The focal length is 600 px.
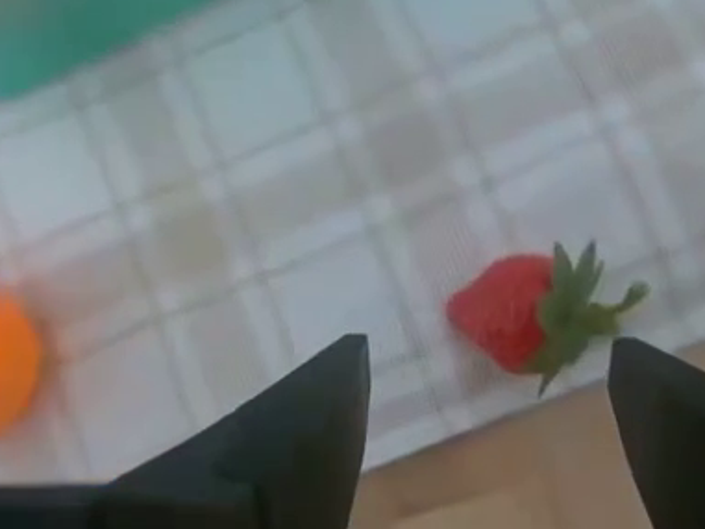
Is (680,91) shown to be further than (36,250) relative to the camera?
No

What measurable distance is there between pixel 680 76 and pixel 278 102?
122 mm

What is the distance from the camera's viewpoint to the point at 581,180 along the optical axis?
0.549 feet

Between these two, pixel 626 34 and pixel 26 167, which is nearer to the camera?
pixel 626 34

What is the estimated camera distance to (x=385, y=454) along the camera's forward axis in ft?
0.569

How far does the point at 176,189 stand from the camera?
0.656 ft

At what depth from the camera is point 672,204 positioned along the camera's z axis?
6.27 inches

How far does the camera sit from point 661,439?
0.085 metres

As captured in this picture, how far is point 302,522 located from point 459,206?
0.401 feet

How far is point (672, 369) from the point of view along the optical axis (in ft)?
0.271

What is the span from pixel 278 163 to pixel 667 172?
0.116m

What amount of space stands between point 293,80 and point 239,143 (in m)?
0.026

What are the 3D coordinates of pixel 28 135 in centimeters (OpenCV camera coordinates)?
(-10.6, -4.3, 21.6)

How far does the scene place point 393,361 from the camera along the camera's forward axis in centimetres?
17.5

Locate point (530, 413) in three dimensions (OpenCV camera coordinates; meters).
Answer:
(0.051, 0.043, 0.166)

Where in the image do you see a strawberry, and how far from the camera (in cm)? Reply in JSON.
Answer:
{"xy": [533, 311], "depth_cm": 15.0}

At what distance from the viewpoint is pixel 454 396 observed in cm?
17.0

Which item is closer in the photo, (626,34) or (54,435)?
(626,34)
